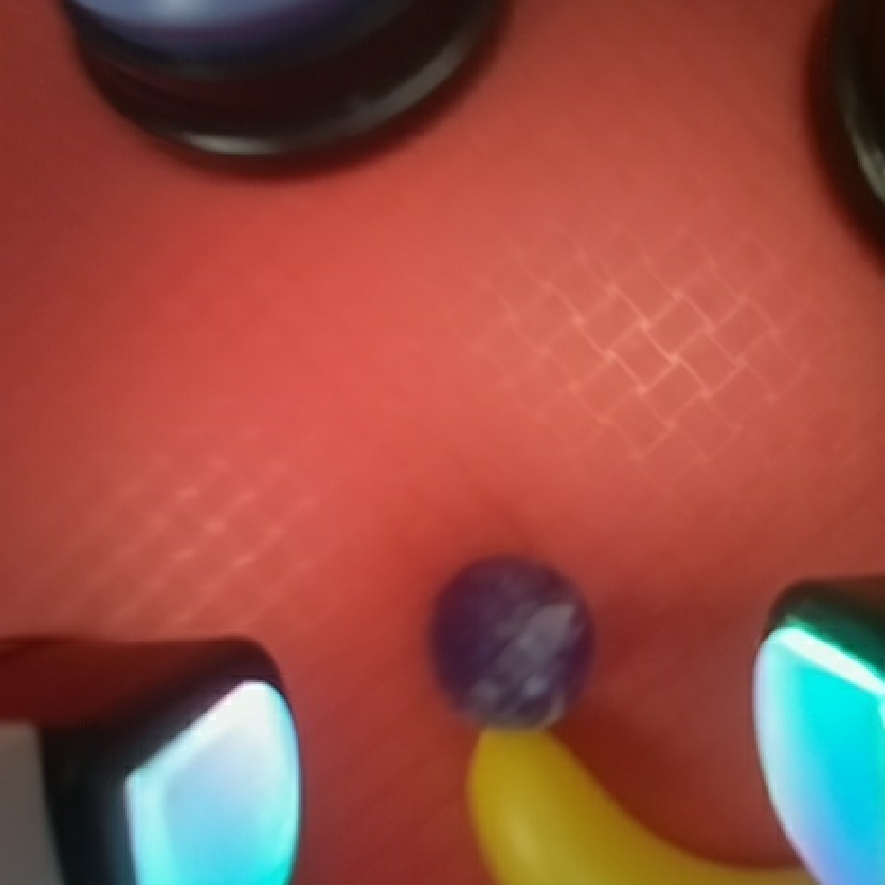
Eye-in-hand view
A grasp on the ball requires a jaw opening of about 2.3 cm.
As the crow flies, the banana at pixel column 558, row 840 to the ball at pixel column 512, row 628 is 3.4 cm.
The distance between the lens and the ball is 8.5 cm.
